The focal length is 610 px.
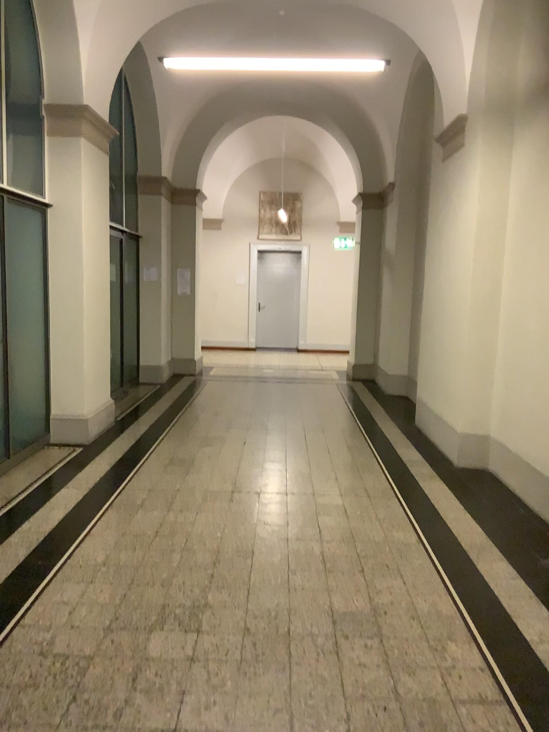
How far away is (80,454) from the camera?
16.3 feet

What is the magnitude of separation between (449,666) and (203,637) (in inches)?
40.4

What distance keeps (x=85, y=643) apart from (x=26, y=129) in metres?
4.00

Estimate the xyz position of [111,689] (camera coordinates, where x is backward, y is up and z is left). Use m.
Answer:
(-2.28, -1.23, 0.60)

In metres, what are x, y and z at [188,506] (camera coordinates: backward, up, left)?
(-4.12, -1.00, 0.57)

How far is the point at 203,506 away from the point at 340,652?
175 centimetres

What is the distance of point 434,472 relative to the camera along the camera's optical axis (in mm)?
4930

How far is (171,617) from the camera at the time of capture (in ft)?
9.12

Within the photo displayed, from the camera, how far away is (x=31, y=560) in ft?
10.9

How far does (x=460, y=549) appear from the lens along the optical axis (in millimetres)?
3582

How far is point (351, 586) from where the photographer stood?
311 centimetres

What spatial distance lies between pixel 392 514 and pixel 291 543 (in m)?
0.84

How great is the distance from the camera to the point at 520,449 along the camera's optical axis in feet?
15.2

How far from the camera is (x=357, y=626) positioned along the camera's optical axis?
2.75 m

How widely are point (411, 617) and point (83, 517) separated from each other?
213 cm

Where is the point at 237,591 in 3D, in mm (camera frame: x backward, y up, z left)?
(-3023, -1156, 178)

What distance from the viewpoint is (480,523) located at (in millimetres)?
3982
